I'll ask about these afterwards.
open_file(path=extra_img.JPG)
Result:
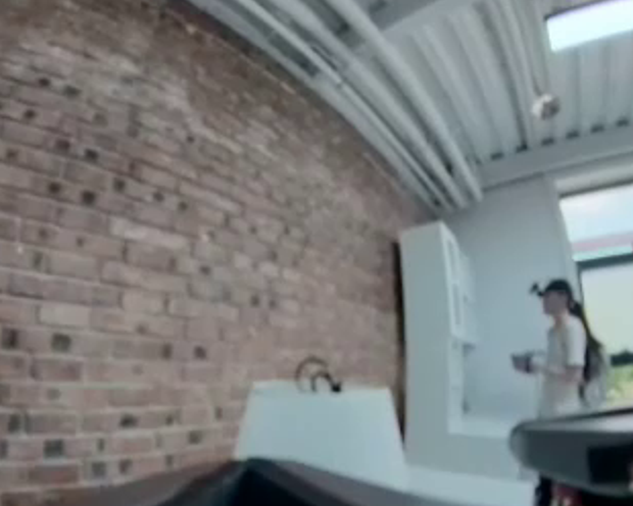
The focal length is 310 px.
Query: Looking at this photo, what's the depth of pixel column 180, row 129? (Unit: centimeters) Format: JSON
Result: {"value_cm": 87.5}
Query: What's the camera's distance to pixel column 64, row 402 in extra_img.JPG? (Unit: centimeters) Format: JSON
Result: {"value_cm": 44.8}
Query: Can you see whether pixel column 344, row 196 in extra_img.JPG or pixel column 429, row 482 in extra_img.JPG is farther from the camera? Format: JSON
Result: {"value": "pixel column 344, row 196 in extra_img.JPG"}
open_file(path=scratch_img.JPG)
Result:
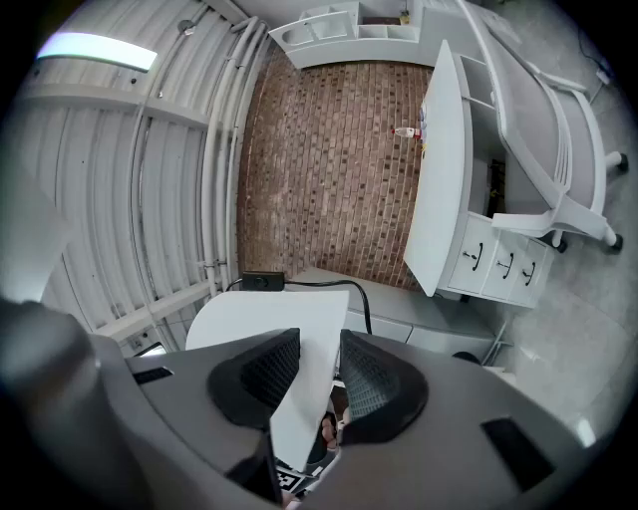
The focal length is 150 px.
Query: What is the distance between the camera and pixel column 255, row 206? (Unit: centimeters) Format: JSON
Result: {"value_cm": 150.7}
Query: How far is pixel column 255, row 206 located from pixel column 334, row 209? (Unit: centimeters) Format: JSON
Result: {"value_cm": 86.3}
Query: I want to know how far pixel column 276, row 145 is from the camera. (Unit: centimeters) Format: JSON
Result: {"value_cm": 127.2}
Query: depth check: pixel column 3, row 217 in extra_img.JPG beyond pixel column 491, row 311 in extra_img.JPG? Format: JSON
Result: {"value": false}
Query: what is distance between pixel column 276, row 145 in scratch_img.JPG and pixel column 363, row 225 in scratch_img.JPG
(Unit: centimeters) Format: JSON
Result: {"value_cm": 115.3}
